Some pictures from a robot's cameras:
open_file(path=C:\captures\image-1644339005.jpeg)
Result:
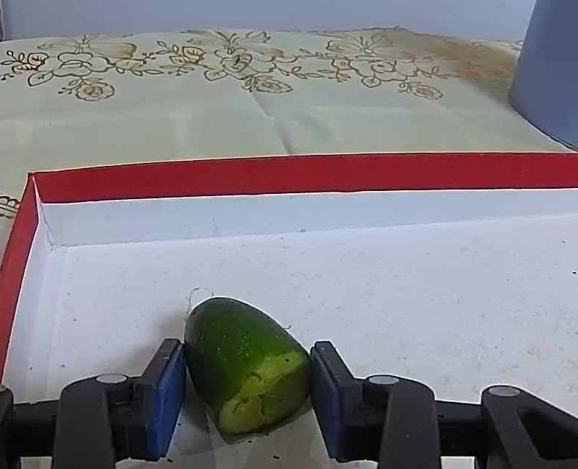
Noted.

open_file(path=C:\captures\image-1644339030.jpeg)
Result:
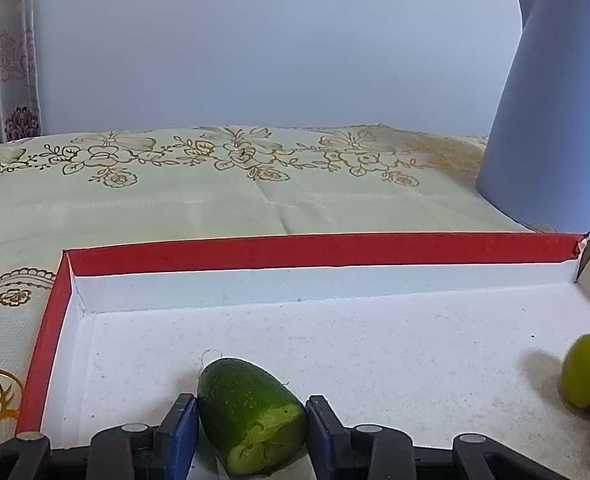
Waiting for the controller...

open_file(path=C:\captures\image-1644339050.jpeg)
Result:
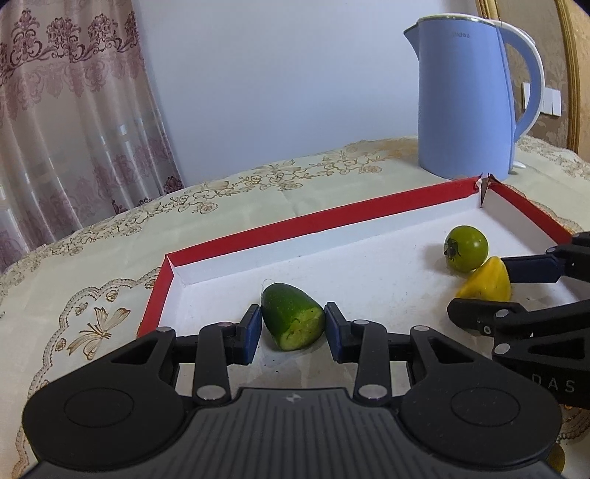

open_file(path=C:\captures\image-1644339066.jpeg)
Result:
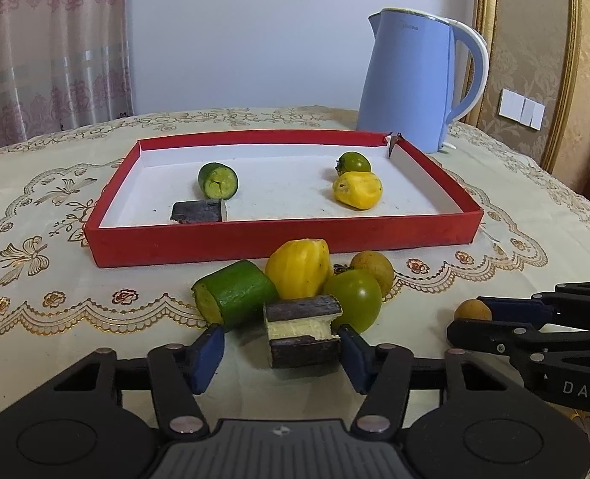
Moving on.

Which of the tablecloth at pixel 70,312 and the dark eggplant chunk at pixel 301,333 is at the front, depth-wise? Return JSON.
{"answer": "dark eggplant chunk"}
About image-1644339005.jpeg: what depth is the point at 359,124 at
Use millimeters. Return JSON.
{"answer_mm": 337}
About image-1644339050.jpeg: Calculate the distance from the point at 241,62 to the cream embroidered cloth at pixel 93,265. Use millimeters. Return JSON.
{"answer_mm": 873}
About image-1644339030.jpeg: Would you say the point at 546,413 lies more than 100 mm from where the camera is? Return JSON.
{"answer": true}
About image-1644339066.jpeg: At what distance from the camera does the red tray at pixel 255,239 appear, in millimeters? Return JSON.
{"answer_mm": 209}
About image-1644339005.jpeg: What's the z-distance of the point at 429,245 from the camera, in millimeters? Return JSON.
{"answer_mm": 241}
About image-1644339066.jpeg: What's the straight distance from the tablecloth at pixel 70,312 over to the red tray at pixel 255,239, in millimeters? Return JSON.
{"answer_mm": 132}
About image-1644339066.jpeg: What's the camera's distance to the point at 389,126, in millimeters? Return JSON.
{"answer_mm": 468}
